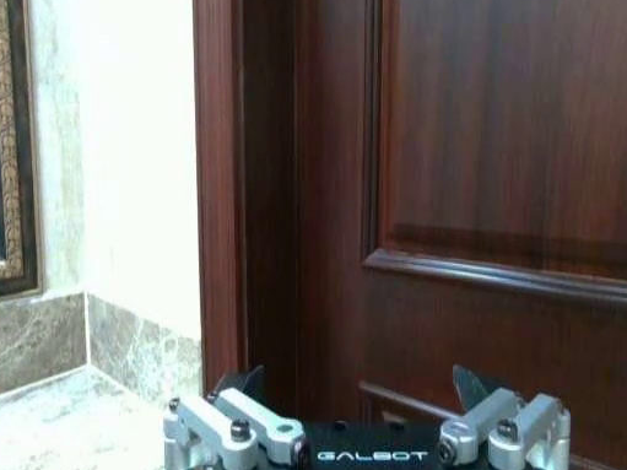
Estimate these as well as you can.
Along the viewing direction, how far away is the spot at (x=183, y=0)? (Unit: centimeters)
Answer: 61.9cm.
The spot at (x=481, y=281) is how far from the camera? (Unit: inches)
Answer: 17.0in.
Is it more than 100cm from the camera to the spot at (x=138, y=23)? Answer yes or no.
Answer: No.
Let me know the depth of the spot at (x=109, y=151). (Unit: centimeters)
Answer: 75.7cm.
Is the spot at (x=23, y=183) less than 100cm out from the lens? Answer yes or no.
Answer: Yes.
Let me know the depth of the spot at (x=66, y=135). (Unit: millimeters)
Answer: 787mm.
